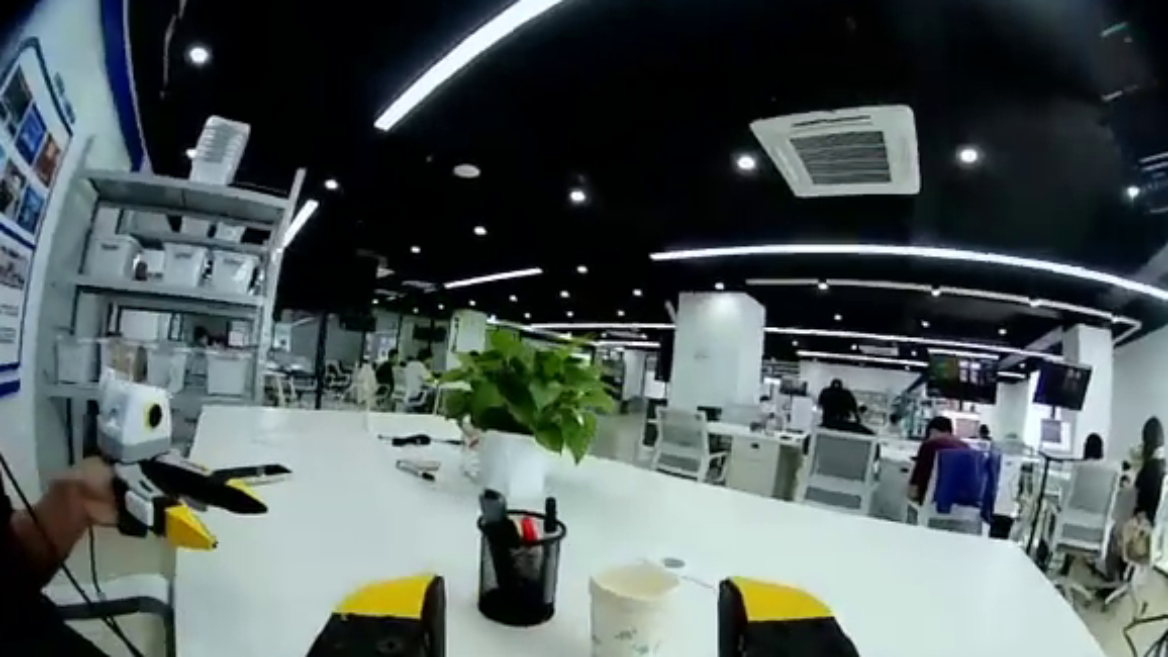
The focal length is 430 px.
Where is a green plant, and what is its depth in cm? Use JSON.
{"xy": [542, 393], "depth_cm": 76.4}
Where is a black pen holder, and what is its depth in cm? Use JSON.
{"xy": [520, 573], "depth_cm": 34.4}
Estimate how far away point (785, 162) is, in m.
2.131
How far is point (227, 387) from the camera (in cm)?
175.3
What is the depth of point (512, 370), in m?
0.789
